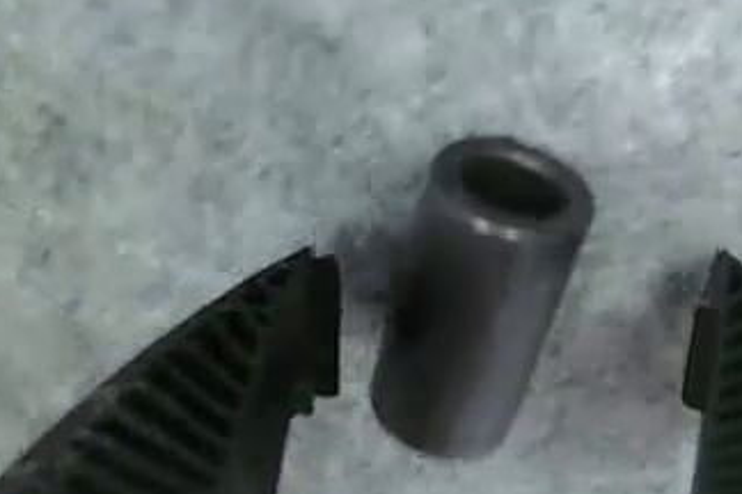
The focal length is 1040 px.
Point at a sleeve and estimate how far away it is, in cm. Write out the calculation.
Position in the image: (477, 296)
Opposite edges: (417, 449), (529, 144)
Span in pixels = √((529 - 417)² + (449 - 144)²) = 325 px
Actual span ≈ 3.5 cm
Depth = focal length × actual span / span in pixels = 1040 × 3.5 / 325 = 11.2 cm
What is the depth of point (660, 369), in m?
0.128
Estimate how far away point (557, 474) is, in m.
0.139
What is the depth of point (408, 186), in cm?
11.5
